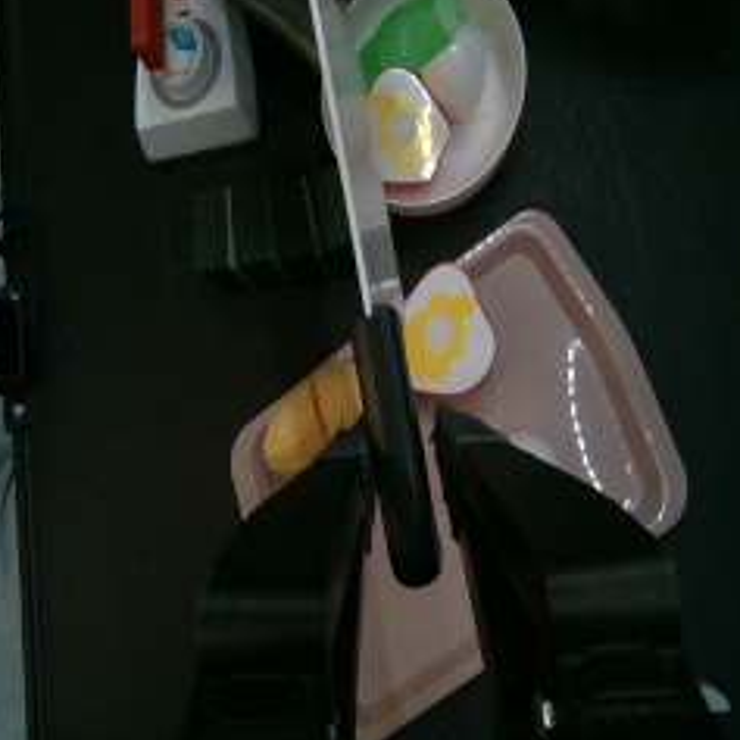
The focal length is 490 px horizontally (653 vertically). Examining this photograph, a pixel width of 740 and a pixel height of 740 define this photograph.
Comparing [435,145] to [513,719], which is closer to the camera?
[513,719]

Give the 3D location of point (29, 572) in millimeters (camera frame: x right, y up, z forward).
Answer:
(-206, -92, 297)

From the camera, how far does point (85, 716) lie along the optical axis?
0.903ft

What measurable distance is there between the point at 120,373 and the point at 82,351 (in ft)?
0.101

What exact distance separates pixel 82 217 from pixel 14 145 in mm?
78

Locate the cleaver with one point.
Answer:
(363, 195)

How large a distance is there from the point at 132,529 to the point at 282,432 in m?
0.111

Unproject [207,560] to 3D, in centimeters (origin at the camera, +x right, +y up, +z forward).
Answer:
(-9.2, -8.1, 27.8)

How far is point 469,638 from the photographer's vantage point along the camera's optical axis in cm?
24.8

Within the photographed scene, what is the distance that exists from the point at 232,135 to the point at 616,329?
0.240m

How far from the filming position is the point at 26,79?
1.186 ft

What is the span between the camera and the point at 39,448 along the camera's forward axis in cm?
30.9

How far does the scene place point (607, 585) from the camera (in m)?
0.071

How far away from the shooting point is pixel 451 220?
28.0 centimetres

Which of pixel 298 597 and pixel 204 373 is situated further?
pixel 204 373

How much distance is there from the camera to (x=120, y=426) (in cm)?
30.1

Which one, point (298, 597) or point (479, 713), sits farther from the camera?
point (479, 713)

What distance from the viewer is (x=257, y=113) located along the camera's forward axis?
31.4 centimetres
